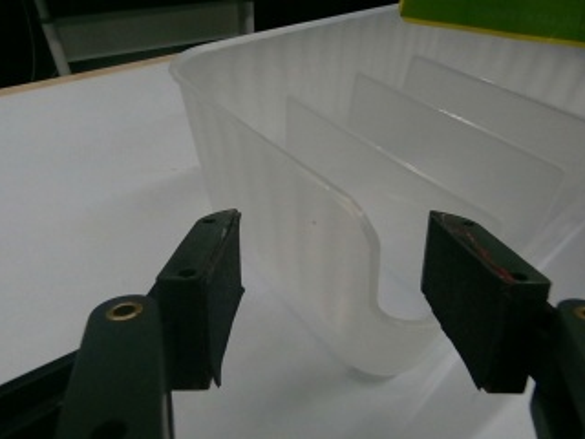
How far away does point (39, 317) sit from the point where this was shot? Answer in cm. Answer in JSON. Answer: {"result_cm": 17.6}
How far off is point (518, 182) from whoever took this picture? Answer in cm. Answer in JSON. Answer: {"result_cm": 19.1}
Less than 10 cm from the camera: is that where point (355, 167) is? Answer in JSON. Answer: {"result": false}
Is it point (547, 364) or point (348, 359) that's closer to the camera? Answer in JSON. Answer: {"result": "point (547, 364)"}
Which object, point (399, 269) or point (216, 253), has more distance to the camera? Answer in JSON. Answer: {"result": "point (399, 269)"}
I need the actual distance from point (348, 359) to point (518, 182), not the on-screen one. Answer in cm. Answer in JSON. Answer: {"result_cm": 11.8}
